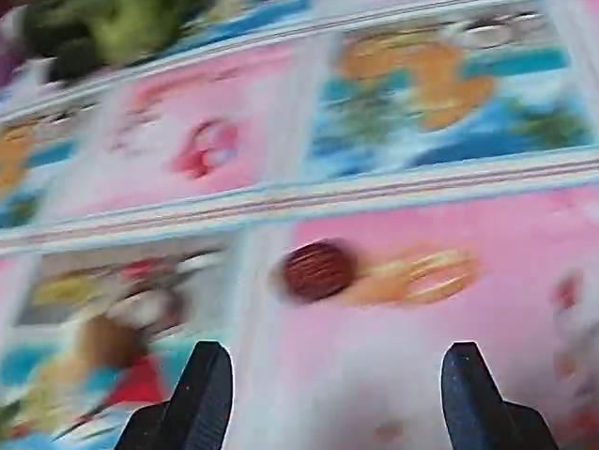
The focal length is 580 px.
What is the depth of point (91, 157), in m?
0.323
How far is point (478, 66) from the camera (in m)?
0.270
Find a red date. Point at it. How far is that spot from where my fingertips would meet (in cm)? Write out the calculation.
Where the fingertips would meet: at (340, 365), depth ≈ 12.9 cm
Red date: at (317, 267), depth ≈ 21.5 cm
Forward = object depth − fingertip depth = 21.5 − 12.9 = 8.6 cm
Right of the fingertips ≈ -0.8 cm
Down from the fingertips ≈ -1.4 cm
Straight-line distance = √(forward² + right² + down²) = √(8.6² + (-0.8)² + (-1.4)²) = 8.7 cm
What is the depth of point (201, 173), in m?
0.276
